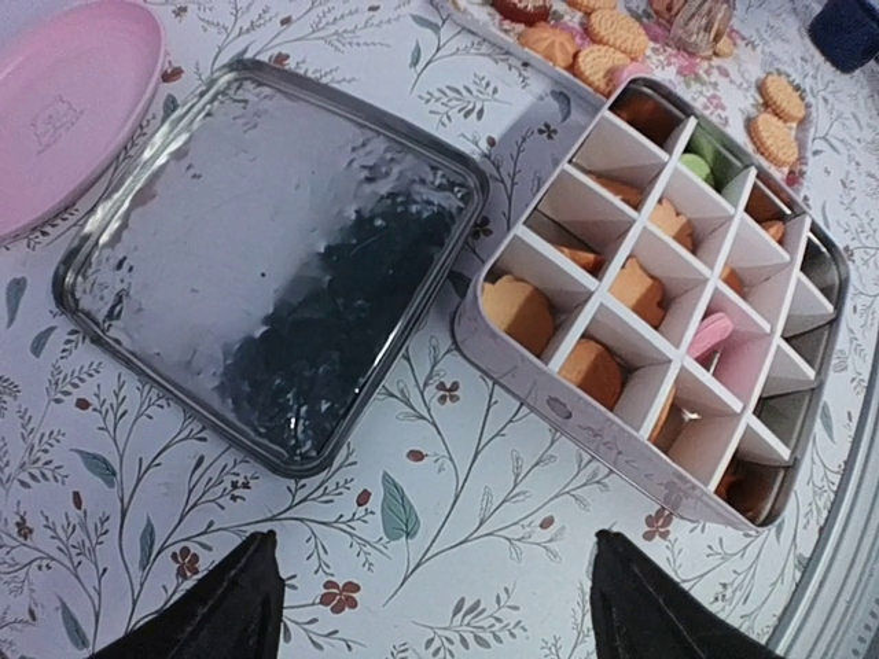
1. Imagine someone sliding the lid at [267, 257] over to the divided tin at [746, 411]. Right or left, in the image?
(A) left (B) right
B
2. is the robot hand on the right or left of the pink cookie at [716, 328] in this shot?
(A) right (B) left
B
3. I need the lid at the pink plate at [80, 76]. Do I move it left or right in the picture?
(A) right (B) left
B
4. For the lid to reach the divided tin at [746, 411], which vertical direction in the image does it need to move?
(A) down (B) up
A
5. Which vertical direction in the image is the lid from the pink plate at [80, 76]? Select up or down.
(A) up (B) down
B
